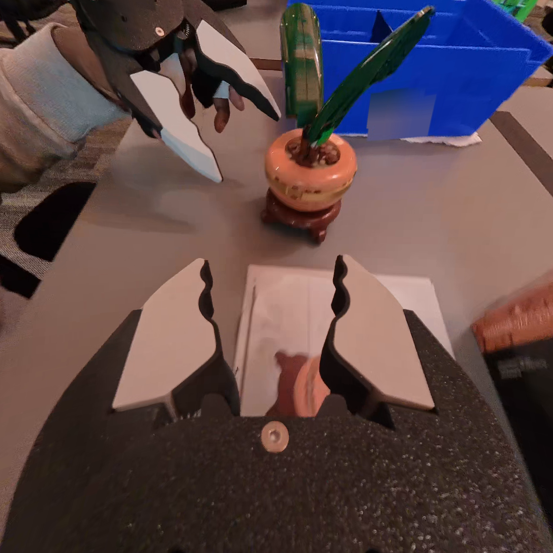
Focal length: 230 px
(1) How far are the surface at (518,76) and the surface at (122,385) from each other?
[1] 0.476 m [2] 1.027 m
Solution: 1
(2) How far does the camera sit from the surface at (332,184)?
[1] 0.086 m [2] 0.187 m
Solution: 2
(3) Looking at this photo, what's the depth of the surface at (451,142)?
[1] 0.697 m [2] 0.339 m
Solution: 2
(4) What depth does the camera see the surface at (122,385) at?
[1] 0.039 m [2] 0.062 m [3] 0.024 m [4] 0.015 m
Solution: 2
